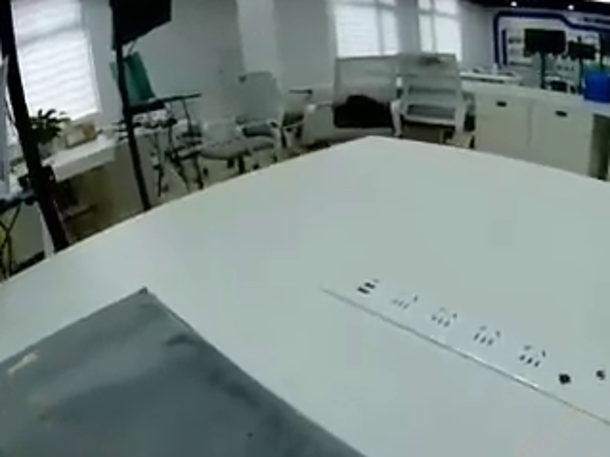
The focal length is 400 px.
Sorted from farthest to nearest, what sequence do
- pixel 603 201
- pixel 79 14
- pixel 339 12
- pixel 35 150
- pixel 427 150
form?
pixel 339 12
pixel 79 14
pixel 427 150
pixel 35 150
pixel 603 201

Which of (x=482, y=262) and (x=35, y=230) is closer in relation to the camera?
(x=482, y=262)

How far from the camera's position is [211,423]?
0.25m

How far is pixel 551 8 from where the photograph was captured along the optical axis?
5228 mm

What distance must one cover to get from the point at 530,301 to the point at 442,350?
0.383 feet

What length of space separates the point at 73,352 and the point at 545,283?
48.5cm

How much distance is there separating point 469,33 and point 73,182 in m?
6.57

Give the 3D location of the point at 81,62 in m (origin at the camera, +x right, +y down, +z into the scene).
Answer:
(-2.504, -2.011, 3.826)

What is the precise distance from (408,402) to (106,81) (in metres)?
4.87

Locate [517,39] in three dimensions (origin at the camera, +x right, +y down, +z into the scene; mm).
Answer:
(3455, -3388, 5639)

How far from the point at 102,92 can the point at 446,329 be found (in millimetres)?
4805

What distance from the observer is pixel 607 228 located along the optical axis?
460 millimetres

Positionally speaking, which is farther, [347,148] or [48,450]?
[347,148]

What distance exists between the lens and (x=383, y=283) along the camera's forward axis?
394 mm

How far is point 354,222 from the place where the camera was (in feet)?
1.78

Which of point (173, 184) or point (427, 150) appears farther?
point (173, 184)

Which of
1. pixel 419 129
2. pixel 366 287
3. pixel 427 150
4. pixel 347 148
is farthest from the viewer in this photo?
pixel 419 129

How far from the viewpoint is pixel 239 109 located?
11.696ft

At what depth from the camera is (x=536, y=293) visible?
0.34 meters

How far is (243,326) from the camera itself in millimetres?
358

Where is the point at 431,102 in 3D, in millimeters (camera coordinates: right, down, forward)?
(867, -920, 2674)

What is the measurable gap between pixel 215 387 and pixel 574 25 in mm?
7412

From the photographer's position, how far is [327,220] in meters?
0.56
